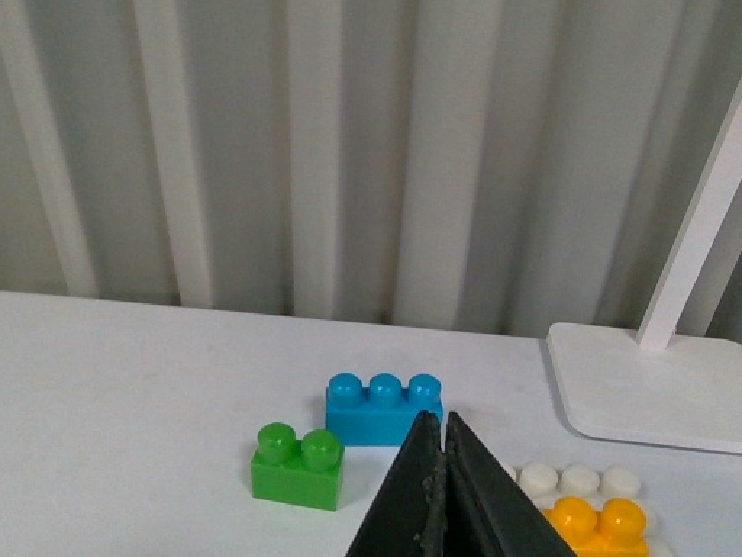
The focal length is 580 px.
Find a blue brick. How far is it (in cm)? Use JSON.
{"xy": [374, 415], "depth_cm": 46.6}
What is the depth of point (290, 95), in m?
0.57
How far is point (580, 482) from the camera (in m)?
0.44
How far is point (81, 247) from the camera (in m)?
0.67
